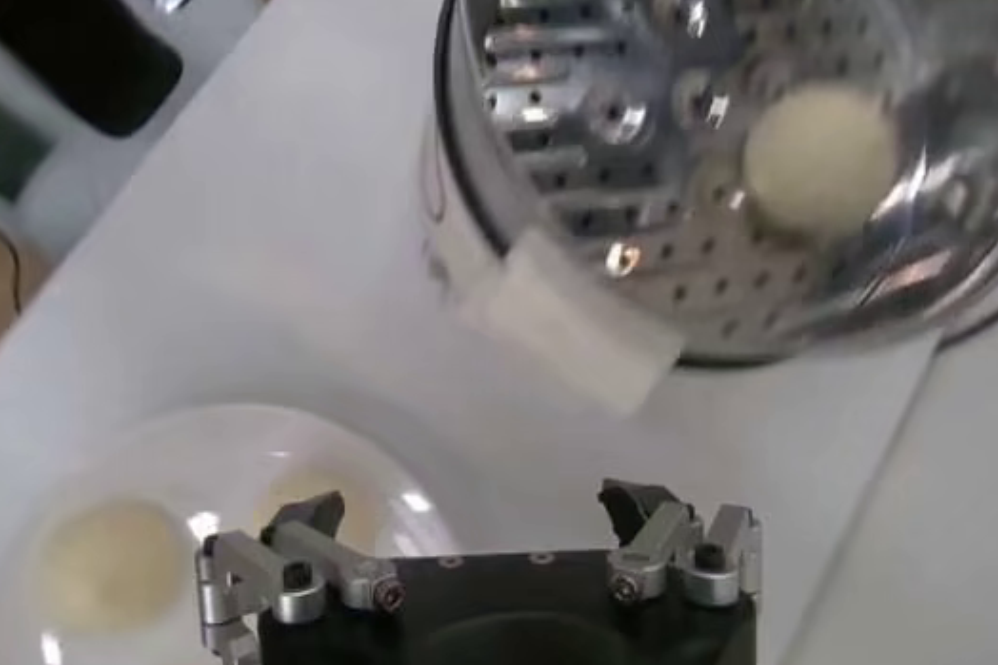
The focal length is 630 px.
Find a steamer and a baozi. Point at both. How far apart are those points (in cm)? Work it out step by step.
Steamer: pixel (589, 164), depth: about 33.3 cm
Baozi: pixel (818, 157), depth: about 31.0 cm
Difference across the image: about 10.9 cm
Depth difference = 33.3 - 31.0 = 2.3 cm
Distance = sqrt(difference across the image^2 + depth difference^2) = sqrt(10.9^2 + 2.3^2) = 11.1 cm
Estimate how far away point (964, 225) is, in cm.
31.2
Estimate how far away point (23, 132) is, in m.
0.881
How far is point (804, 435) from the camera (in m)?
0.507
